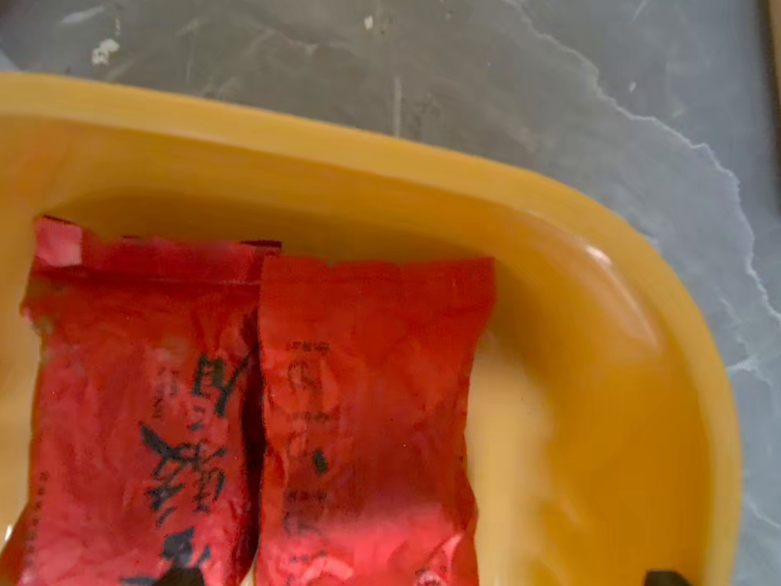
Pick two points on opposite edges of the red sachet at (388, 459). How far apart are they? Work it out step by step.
True span ~ 4.4 cm
Edge pixels: (266, 458), (465, 461)
Span in the image = sqrt((465 - 266)**2 + (461 - 458)**2) = 199 px
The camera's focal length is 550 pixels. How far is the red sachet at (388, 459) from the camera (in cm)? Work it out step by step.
Distance from the camera = focal length * true span / span in the image = 550 * 4.4 / 199 = 12.2 cm
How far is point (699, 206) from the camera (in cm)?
16.0
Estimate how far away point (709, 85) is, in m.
0.159
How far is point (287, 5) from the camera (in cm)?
14.7
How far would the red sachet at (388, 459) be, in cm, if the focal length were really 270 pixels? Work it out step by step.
Distance from the camera = focal length * true span / span in the image = 270 * 4.4 / 199 = 6.0 cm
